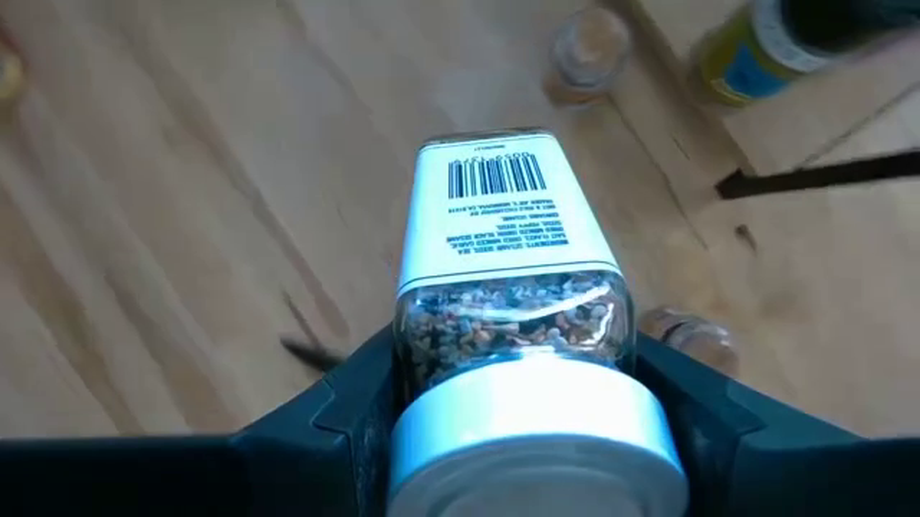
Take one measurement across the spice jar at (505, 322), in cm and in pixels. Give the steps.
Physical span ~ 4.1 cm
Endpoints: (394, 322), (633, 322)
Span in the image = 633 - 394 = 239 px
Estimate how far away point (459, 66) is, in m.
0.295
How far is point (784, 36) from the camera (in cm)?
17.2
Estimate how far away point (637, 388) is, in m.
0.067
